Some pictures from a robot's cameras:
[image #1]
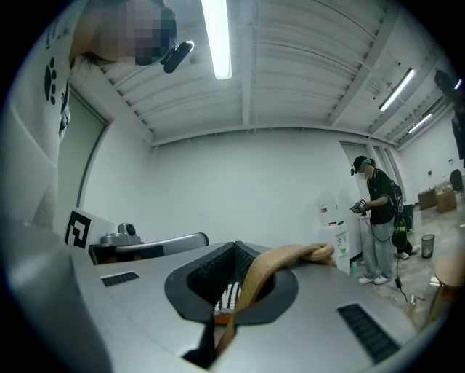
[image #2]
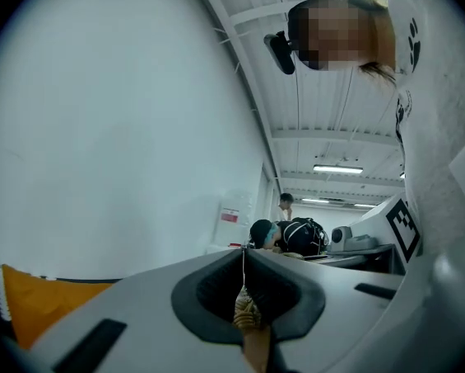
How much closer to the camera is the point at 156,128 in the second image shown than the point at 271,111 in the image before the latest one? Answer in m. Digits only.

1.22

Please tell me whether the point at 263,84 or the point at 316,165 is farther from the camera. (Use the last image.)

point at 316,165

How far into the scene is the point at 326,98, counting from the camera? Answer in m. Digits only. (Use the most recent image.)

1.41

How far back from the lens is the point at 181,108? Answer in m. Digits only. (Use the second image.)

0.77

